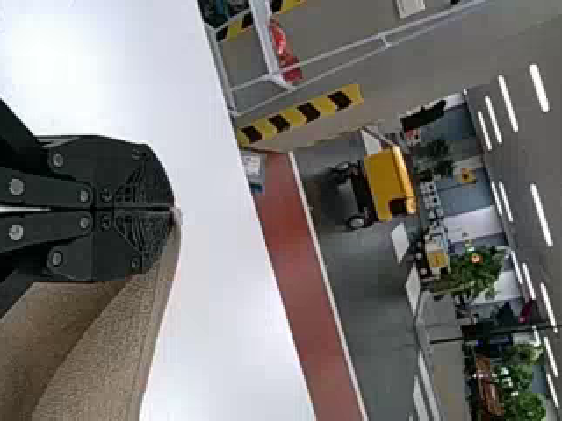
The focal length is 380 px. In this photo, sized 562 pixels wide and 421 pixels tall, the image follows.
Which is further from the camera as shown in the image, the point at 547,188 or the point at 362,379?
the point at 547,188

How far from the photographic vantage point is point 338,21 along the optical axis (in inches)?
79.15

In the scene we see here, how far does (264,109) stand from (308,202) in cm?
123.7

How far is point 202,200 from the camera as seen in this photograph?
0.494 m

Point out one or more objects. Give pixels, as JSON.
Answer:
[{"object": "towel", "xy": [104, 349]}]

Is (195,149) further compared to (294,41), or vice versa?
(294,41)

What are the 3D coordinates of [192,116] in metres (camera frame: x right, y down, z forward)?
(-0.119, -0.127, 0.521)

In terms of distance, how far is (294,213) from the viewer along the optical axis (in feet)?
9.674

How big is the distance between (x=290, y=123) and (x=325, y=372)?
1724mm

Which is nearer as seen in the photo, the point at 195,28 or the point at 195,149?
the point at 195,149

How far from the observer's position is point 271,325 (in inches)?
21.90

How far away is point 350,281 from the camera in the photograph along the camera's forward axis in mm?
3767

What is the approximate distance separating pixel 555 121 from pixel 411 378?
13.302ft

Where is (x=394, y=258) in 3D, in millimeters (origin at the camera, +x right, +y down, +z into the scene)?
(1845, 786, 6099)

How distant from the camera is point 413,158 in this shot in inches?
445.97

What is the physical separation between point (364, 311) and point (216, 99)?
365.4 cm

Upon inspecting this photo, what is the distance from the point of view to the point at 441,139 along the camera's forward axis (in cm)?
1105.5

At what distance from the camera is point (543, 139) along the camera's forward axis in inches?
228.95
